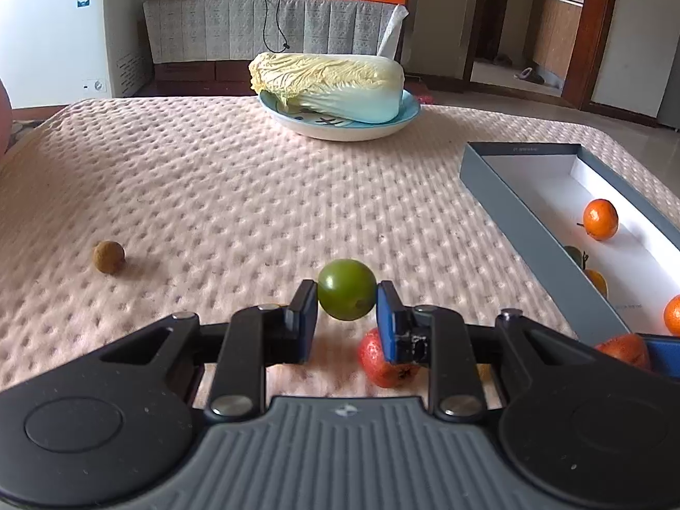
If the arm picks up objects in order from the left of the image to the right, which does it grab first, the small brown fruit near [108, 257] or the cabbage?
The small brown fruit.
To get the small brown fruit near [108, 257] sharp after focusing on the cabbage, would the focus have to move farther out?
No.
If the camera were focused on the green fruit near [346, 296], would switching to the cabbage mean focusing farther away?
Yes.
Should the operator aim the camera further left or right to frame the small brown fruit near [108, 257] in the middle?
Left.
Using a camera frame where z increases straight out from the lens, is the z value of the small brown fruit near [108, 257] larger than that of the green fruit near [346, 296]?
Yes.
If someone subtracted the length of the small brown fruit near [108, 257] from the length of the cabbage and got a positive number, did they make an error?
No.
